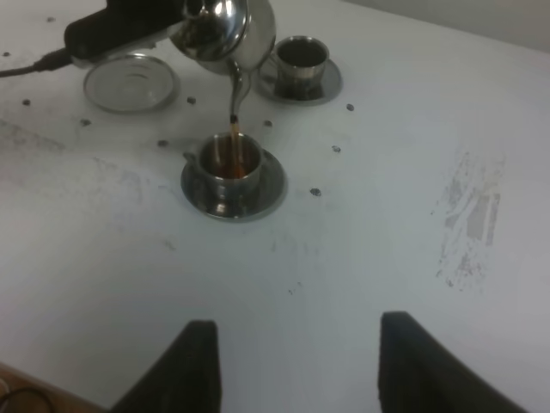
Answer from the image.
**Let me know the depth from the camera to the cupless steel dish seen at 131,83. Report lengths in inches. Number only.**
22.2

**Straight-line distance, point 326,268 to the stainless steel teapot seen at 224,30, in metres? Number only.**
0.201

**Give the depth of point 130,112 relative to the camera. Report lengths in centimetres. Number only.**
53.8

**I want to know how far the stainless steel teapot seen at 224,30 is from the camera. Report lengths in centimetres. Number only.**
36.1

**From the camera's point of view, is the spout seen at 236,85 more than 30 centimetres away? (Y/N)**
Y

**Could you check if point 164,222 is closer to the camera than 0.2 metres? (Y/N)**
N

